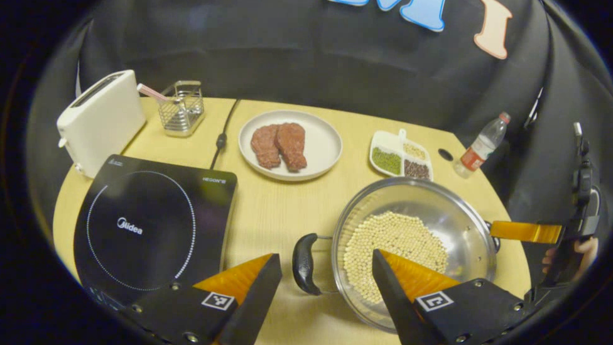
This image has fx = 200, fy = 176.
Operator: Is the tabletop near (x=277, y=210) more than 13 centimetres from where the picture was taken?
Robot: yes
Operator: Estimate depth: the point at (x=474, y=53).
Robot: 36.9 centimetres
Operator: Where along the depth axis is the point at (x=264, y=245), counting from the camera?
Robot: 26.7 centimetres
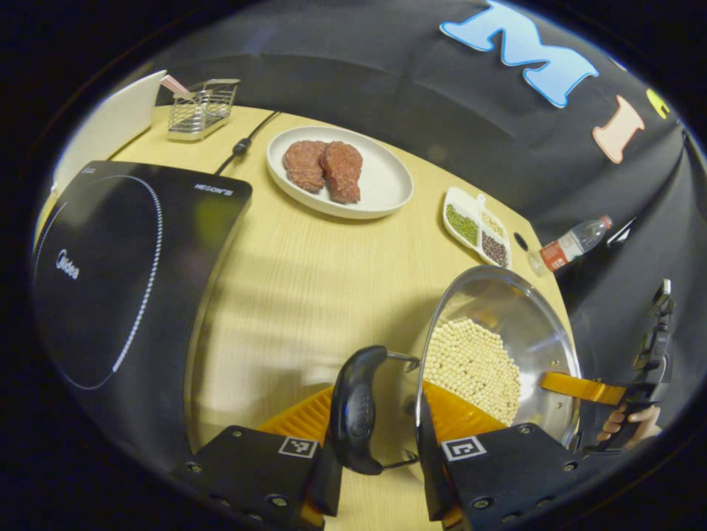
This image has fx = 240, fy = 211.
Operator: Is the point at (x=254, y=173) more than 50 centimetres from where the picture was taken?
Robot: no
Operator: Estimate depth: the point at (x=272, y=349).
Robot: 17.0 centimetres
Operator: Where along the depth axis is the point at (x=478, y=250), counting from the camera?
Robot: 32.3 centimetres
